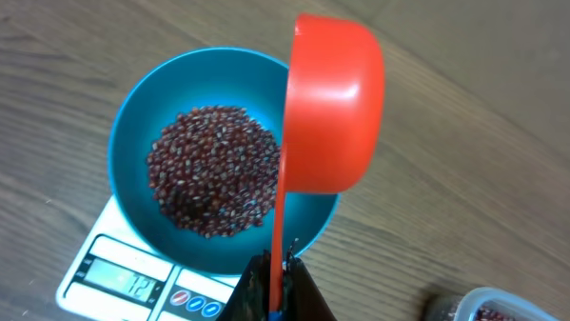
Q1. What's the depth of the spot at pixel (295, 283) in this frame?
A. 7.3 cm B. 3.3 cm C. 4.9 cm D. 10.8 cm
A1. A. 7.3 cm

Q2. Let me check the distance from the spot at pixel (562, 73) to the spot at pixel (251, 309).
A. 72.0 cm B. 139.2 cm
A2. A. 72.0 cm

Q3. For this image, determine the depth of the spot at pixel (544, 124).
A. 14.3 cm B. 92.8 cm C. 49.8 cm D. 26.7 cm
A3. C. 49.8 cm

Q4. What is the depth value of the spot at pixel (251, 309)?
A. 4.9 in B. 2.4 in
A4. B. 2.4 in

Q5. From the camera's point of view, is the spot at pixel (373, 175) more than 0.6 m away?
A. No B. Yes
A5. A. No

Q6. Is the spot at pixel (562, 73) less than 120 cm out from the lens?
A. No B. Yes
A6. B. Yes

